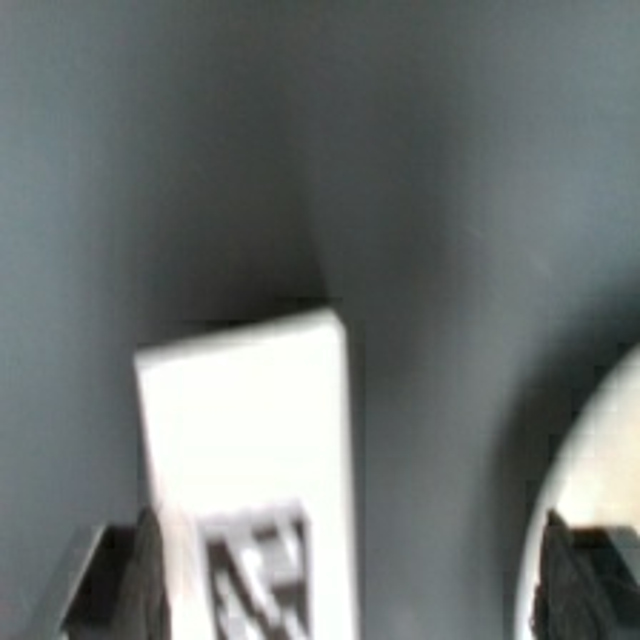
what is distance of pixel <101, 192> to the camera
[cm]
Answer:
10.9 cm
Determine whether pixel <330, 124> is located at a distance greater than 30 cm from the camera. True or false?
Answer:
false
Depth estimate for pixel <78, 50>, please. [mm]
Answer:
103 mm
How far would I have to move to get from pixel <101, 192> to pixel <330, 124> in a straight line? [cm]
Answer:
5.6 cm
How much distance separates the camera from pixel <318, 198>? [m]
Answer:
0.112 m
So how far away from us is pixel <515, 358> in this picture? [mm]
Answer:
123 mm
